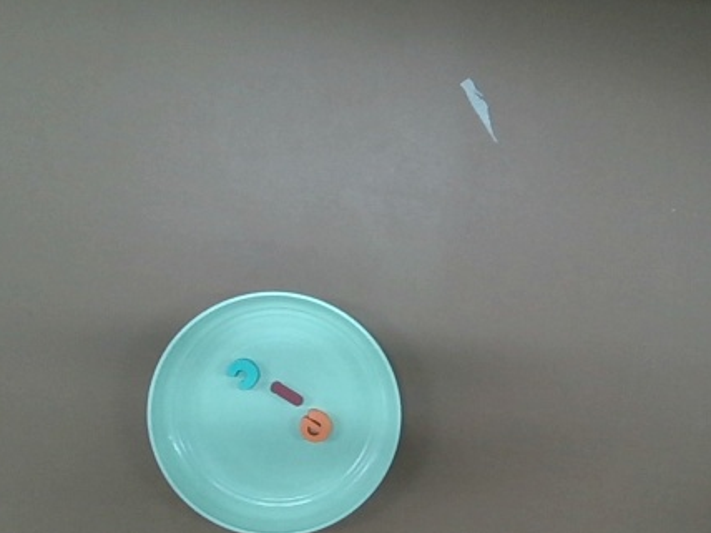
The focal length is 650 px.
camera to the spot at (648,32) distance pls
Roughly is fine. 52 cm.
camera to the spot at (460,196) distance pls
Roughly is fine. 52 cm.
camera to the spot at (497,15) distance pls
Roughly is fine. 52 cm.
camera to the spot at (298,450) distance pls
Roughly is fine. 52 cm.
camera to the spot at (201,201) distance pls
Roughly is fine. 52 cm.
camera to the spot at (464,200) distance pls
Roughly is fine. 52 cm.
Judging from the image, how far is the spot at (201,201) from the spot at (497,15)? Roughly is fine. 28 cm.
